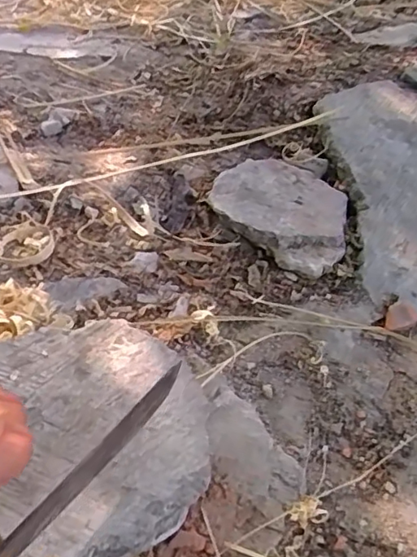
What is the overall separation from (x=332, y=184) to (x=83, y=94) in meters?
0.523

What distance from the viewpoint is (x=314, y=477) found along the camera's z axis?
0.575m

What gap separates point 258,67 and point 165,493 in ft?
2.683

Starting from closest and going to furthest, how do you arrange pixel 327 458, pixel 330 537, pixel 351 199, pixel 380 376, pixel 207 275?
pixel 330 537
pixel 327 458
pixel 380 376
pixel 207 275
pixel 351 199

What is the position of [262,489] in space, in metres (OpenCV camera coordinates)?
(0.052, 0.205, 0.553)

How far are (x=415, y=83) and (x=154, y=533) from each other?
900mm

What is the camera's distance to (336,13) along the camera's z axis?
1.314 metres

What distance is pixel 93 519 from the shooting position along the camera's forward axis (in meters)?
0.472

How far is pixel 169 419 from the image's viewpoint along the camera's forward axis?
1.787 ft

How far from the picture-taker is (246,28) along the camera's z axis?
127.3 cm

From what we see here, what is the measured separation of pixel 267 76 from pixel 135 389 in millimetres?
678

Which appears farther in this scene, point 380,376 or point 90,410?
point 380,376

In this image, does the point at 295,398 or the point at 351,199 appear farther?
the point at 351,199

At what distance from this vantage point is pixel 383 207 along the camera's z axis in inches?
32.77

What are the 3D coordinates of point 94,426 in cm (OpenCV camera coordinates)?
(-10.6, 13.7, 53.2)

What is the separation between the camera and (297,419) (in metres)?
0.615

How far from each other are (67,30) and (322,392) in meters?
1.072

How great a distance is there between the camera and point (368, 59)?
1.098 meters

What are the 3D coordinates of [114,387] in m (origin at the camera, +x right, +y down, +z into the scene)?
(-0.093, 0.107, 0.560)

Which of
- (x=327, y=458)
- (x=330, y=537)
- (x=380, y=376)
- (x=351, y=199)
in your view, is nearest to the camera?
(x=330, y=537)

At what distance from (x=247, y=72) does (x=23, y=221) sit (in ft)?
1.759

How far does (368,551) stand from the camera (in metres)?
0.532

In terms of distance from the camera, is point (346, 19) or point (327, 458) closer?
point (327, 458)
